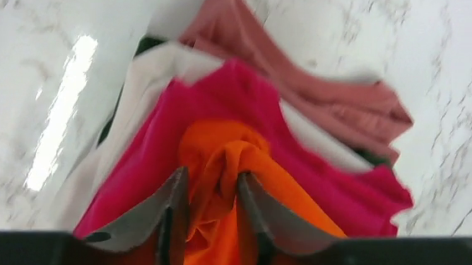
Determine whether the orange cloth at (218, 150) is within 3 centimetres of the end-effector fingertips. -> Yes.
